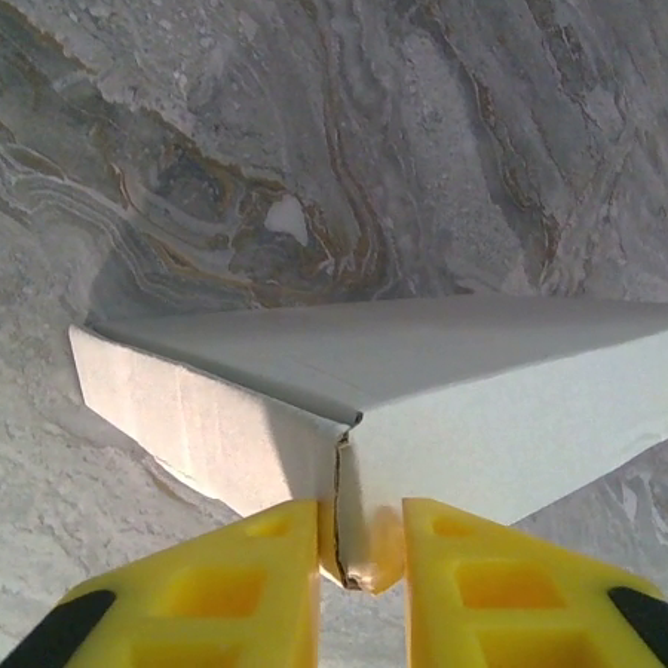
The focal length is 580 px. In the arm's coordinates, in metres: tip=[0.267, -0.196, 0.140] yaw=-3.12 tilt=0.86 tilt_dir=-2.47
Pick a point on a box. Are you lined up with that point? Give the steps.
Box: at (462, 401)
Going straight down, the gripper lands at: (351, 529)
Error right in the image ≈ 0.027 m
Error up in the image ≈ 0.018 m
Image right, in the arm's axes = (cos(yaw), sin(yaw)) = (cos(-3.12), sin(-3.12)) = (-1.000, -0.022)
Image up, in the arm's axes = (-sin(yaw), cos(yaw)) = (0.022, -1.000)
Move = error right × image right + error up × image up = 0.027 × (-1.000, -0.022) + 0.018 × (0.022, -1.000) = (-0.027, -0.019) m
New position = tip + move = (0.267, -0.196) + (-0.027, -0.019) = (0.240, -0.215) m
Length of the move = √((-0.027)² + (-0.019)²) = 0.033 m
Lined up (within 0.02 m)? 0.033 ≥ 0.02, so no
